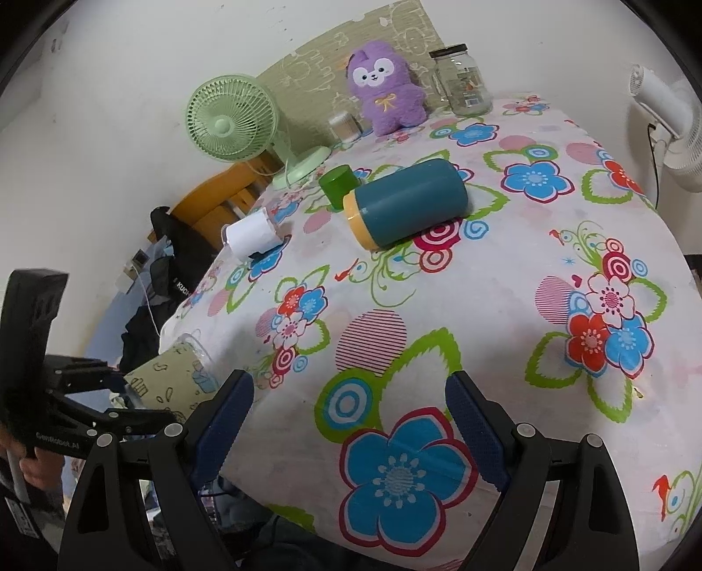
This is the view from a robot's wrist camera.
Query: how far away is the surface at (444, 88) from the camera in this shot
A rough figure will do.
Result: ~353 mm
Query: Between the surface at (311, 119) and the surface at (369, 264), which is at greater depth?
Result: the surface at (311, 119)
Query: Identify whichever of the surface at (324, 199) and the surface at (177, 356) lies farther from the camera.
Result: the surface at (324, 199)
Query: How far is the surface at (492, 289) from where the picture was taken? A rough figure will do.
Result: ~172 mm
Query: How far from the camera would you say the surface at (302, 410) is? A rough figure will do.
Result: ~192 mm
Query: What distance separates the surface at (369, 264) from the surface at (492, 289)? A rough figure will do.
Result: ~119 mm
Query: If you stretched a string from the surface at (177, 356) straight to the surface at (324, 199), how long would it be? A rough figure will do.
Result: ~327 mm
